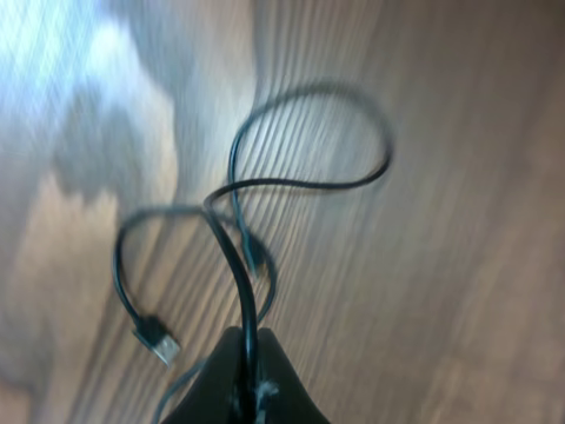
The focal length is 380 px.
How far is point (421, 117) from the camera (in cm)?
24.3
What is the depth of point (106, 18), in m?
0.223
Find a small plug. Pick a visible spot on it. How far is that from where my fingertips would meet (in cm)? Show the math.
Where the fingertips would meet: at (248, 348), depth ~ 9.5 cm
Small plug: at (151, 331), depth ~ 23.1 cm
Ahead = object depth - fingertip depth = 23.1 - 9.5 = 13.6 cm
Right of the fingertips ~ -6.1 cm
Down from the fingertips ~ 3.8 cm
Straight-line distance = sqrt(ahead**2 + right**2 + down**2) = sqrt(13.6**2 + (-6.1)**2 + 3.8**2) = 15.4 cm
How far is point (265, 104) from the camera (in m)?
0.233
